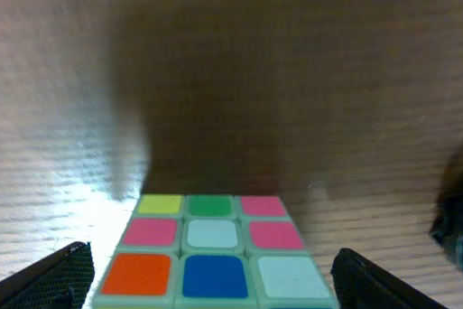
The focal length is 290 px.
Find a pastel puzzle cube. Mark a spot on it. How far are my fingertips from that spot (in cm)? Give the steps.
Where the fingertips would meet: at (209, 269), depth ≈ 9.5 cm
Pastel puzzle cube: at (211, 236), depth ≈ 8.7 cm
Ahead = object depth − fingertip depth = 8.7 − 9.5 = -0.8 cm
Right of the fingertips ≈ 0.1 cm
Down from the fingertips ≈ -1.3 cm
Distance = √(ahead² + right² + down²) = √((-0.8)² + 0.1² + (-1.3)²) = 1.5 cm
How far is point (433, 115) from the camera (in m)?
0.110
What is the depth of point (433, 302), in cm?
6.3
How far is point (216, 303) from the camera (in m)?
0.064
